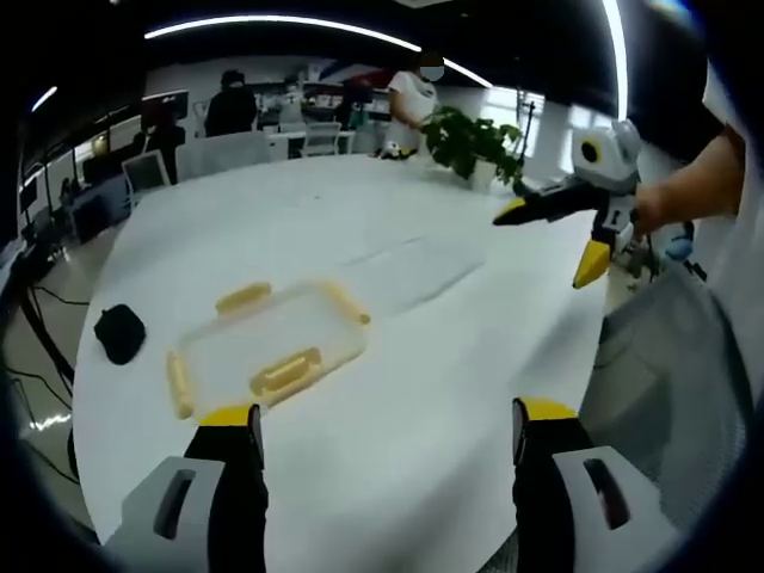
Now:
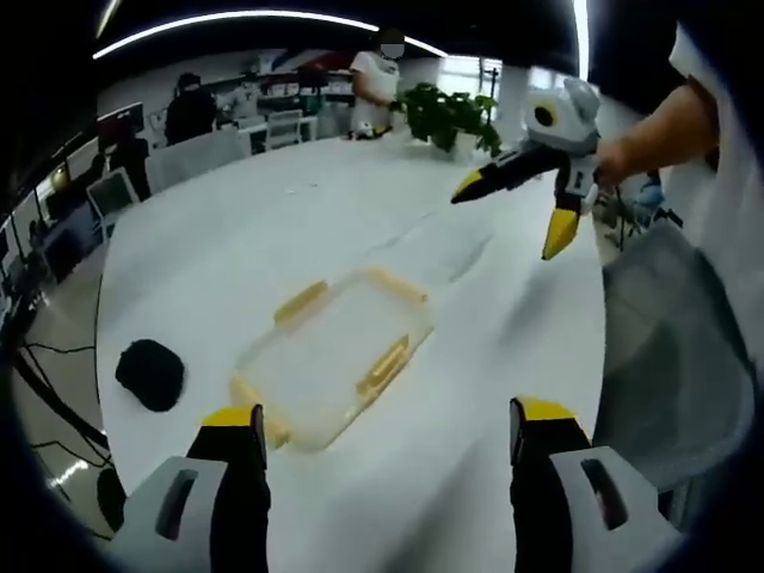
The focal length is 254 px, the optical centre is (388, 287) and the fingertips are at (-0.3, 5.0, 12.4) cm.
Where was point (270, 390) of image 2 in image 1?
[200, 370]
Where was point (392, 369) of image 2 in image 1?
[298, 378]
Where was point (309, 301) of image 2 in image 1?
[251, 300]
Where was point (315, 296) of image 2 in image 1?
[257, 297]
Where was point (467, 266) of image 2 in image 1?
[434, 295]
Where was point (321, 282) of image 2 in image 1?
[265, 284]
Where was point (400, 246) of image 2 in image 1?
[363, 266]
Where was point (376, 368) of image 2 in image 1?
[271, 371]
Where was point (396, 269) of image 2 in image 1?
[351, 287]
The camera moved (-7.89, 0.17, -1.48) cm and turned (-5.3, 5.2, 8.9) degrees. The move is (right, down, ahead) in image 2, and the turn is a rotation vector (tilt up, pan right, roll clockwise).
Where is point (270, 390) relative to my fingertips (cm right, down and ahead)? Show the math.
Match in image 1: (200, 370)
Lens distortion: too large to triangulate
Estimated depth ≈ 17.9 cm
Right of the camera ≈ -9.6 cm
Down from the camera ≈ 8.4 cm
Offset = (right, down, depth) − fingertips = (-9.6, 8.4, 17.9) − (-0.3, 5.0, 12.4) = (-9.3, 3.4, 5.5) cm
Is that point where the fingertips would close? no
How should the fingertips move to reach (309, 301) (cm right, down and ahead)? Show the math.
Match in image 1: (251, 300)
Lens distortion: too large to triangulate
Estimated depth ≈ 22.8 cm
Right of the camera ≈ -7.3 cm
Down from the camera ≈ 1.3 cm
Offset = (right, down, depth) − fingertips = (-7.3, 1.3, 22.8) − (-0.3, 5.0, 12.4) = (-7.0, -3.7, 10.4) cm
Is that point where the fingertips would close? no
